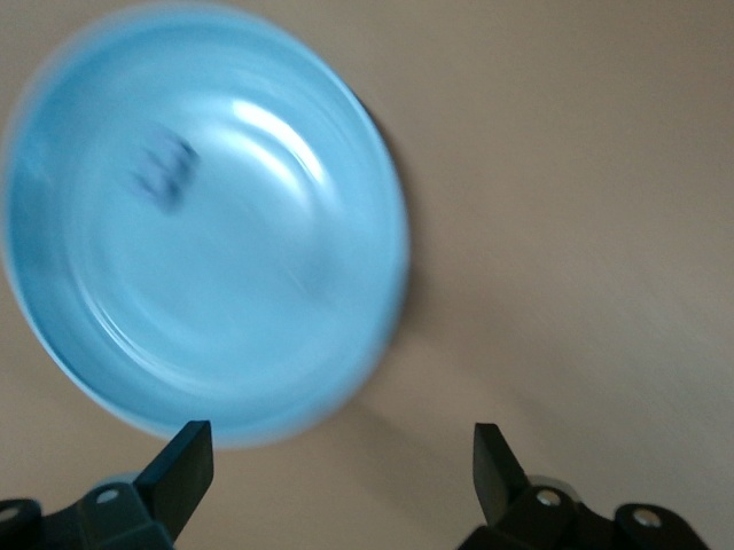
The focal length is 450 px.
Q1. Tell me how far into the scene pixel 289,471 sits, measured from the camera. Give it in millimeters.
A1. 244 millimeters

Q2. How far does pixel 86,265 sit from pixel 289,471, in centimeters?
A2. 15.5 centimeters

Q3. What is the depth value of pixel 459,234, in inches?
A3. 8.2 inches

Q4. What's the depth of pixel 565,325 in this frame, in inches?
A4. 8.3 inches

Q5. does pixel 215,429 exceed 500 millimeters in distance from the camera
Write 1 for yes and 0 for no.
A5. 0

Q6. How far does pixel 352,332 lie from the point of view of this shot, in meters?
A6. 0.208 meters

